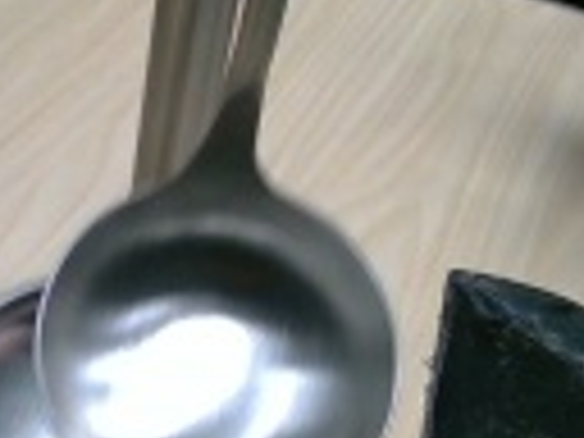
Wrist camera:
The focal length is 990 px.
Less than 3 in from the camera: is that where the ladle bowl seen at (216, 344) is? No
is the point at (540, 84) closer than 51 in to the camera Yes
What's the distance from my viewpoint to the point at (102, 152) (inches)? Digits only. 17.1
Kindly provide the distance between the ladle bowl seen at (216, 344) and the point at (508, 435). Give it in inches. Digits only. 4.1
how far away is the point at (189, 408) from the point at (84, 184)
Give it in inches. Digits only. 9.6
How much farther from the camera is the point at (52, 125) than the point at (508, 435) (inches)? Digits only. 13.7
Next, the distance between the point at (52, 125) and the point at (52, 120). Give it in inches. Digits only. 0.2
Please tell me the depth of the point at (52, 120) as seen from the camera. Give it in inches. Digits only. 17.6
